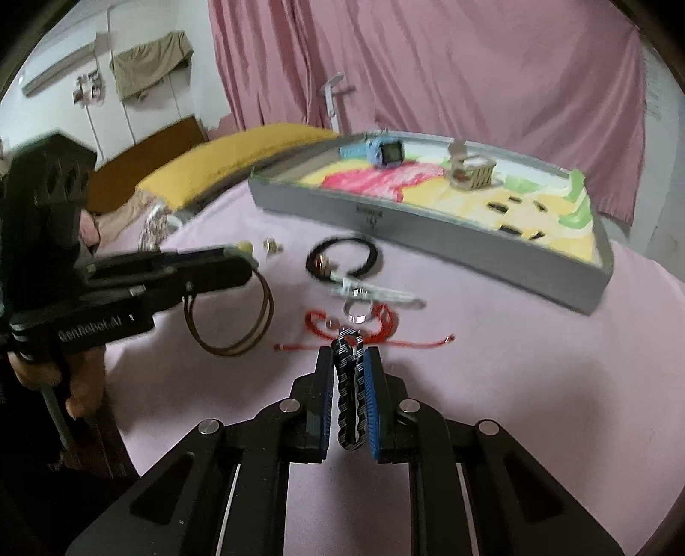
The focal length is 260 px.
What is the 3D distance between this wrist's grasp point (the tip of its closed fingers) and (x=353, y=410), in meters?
0.030

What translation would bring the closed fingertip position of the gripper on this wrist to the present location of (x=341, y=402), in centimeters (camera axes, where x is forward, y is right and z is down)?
(-2.0, -0.3, 1.4)

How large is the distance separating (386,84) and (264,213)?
1.161 meters

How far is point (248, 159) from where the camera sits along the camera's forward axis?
0.607 metres

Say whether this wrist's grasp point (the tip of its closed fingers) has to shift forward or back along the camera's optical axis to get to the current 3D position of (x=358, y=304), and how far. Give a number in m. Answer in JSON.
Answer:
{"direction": "forward", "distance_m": 0.045}

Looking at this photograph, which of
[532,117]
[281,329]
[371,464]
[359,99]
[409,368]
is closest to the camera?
[371,464]

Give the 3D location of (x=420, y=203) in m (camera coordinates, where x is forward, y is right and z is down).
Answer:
(0.243, 0.075, -0.085)

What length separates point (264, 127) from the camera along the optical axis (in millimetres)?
773

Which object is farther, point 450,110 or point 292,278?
point 450,110

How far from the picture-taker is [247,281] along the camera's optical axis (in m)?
0.152

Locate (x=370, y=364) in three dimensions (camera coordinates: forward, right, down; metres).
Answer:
(0.101, 0.010, 0.030)

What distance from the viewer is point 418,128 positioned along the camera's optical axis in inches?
41.95

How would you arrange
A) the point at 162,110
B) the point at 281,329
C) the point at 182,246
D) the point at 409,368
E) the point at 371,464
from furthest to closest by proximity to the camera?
the point at 162,110 → the point at 182,246 → the point at 281,329 → the point at 409,368 → the point at 371,464

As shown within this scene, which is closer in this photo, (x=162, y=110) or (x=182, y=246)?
(x=182, y=246)

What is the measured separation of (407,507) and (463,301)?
12.9cm

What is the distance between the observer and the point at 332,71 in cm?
104.1

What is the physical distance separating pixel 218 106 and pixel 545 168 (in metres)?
2.458

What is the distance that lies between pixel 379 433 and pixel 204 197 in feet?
2.109

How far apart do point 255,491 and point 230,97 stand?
2.230 metres

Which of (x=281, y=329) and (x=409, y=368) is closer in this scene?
(x=409, y=368)

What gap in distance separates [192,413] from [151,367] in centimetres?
6.5

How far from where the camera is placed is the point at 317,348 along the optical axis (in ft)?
0.511

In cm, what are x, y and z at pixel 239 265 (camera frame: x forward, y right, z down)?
(14.5, -6.1, -1.4)

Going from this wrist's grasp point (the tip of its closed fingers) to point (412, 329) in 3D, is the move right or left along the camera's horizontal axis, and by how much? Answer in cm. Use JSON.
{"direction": "right", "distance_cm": 4.0}

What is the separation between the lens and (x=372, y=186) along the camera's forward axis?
287mm

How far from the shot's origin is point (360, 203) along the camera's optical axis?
0.630ft

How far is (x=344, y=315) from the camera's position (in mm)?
170
